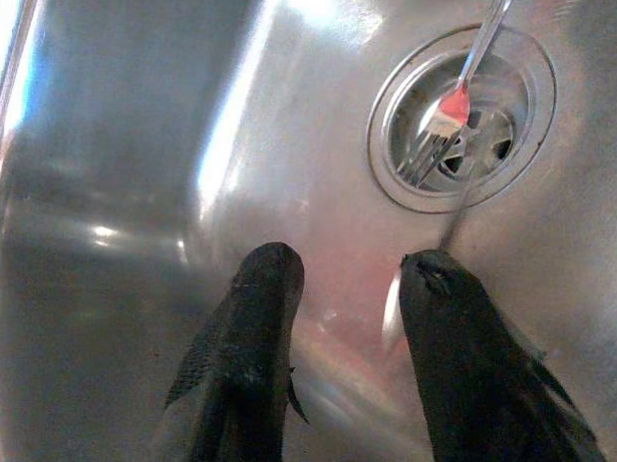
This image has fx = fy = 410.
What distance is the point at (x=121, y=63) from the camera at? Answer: 10.6 inches.
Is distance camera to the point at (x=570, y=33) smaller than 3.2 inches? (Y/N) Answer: N.
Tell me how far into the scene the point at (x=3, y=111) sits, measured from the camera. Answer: 9.7 inches.
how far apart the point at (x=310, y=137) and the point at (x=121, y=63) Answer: 5.3 inches.
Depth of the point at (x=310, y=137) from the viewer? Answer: 11.2 inches.
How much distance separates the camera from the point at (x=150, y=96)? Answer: 11.3 inches.
